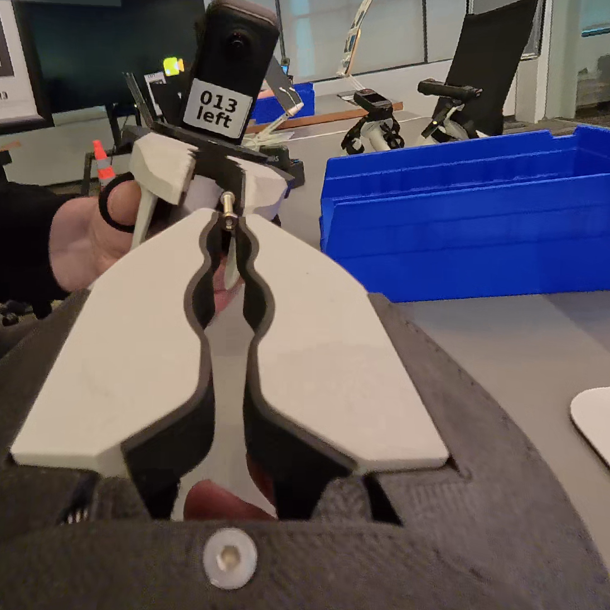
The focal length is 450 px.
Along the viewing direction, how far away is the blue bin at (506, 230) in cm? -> 38.4 centimeters
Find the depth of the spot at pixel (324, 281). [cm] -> 10.1 centimeters
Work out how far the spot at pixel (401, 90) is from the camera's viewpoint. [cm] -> 495.3 centimeters
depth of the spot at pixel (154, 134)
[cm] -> 22.3 centimeters
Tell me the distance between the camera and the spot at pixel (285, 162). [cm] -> 88.5 centimeters
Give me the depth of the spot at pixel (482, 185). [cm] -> 55.9 centimeters
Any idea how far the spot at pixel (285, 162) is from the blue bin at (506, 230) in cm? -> 58.7 centimeters
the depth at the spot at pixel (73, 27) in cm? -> 326.2 centimeters
